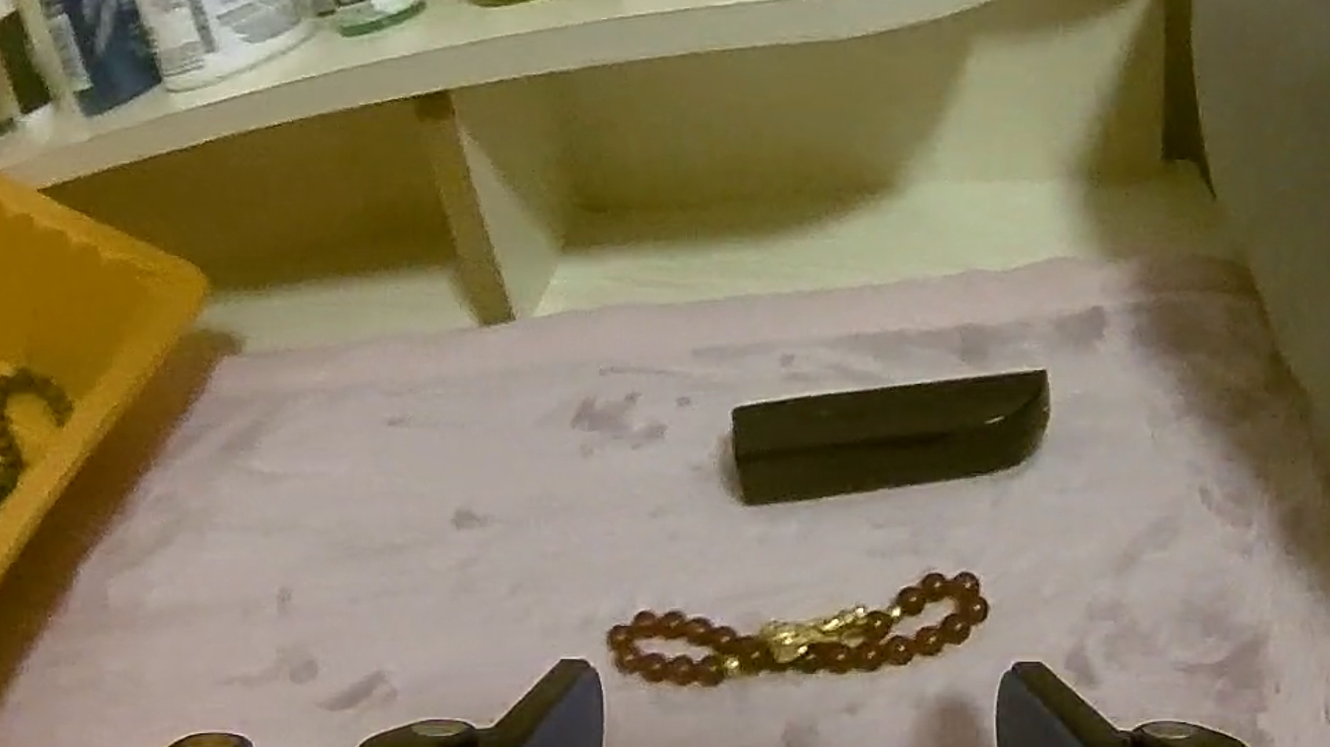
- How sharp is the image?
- It is somewhat soft and grainy, with little fine detail.
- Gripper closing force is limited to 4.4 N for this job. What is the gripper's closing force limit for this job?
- 4.4 N
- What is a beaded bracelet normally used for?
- It is worn around the wrist as jewellery.
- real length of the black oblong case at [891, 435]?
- 7 cm
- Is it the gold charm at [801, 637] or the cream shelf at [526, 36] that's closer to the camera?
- the gold charm
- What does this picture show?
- A gripper is poised over a pale pink cloth holding a reddish-brown beaded bracelet and a dark oblong object, with a cream shelf behind and a yellow bin at the left.
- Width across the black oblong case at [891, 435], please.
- 2 cm
